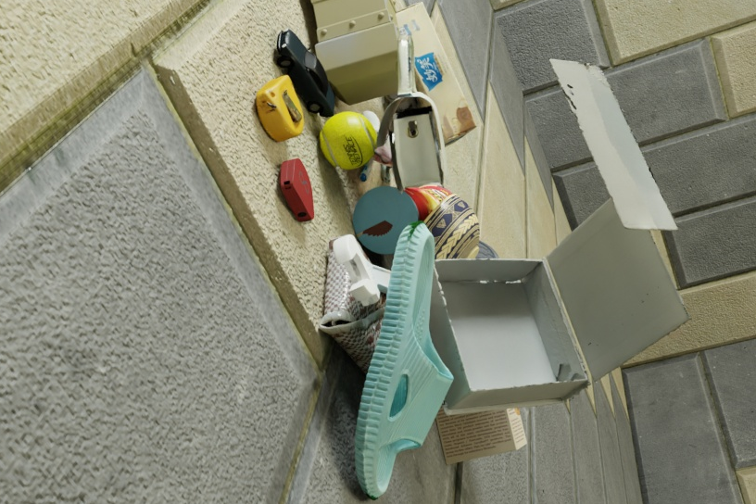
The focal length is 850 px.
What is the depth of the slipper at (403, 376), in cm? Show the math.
Edges: (429, 232), (369, 498)
Real span across the line of sight ≈ 26.7 cm
Span in pixels = sqrt((429 - 369)^2 + (498 - 232)^2) = 273 px
Distance = focal length * real span / span in pixels = 850 * 26.7 / 273 = 83.1 cm
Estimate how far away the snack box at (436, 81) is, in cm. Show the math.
Edges: (405, 8), (461, 137)
Real span across the line of sight ≈ 22.1 cm
Span in pixels = sqrt((461 - 405)^2 + (137 - 8)^2) = 141 px
Distance = focal length * real span / span in pixels = 850 * 22.1 / 141 = 133.2 cm
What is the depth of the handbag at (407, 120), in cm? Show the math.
Edges: (405, 34), (405, 188)
Real span across the line of sight ≈ 17.9 cm
Span in pixels = 188 - 34 = 154 px
Distance = focal length * real span / span in pixels = 850 * 17.9 / 154 = 98.8 cm
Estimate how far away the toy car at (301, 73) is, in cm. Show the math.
Edges: (278, 33), (333, 115)
Real span across the line of sight ≈ 11.0 cm
Span in pixels = sqrt((333 - 278)^2 + (115 - 33)^2) = 99 px
Distance = focal length * real span / span in pixels = 850 * 11.0 / 99 = 94.4 cm
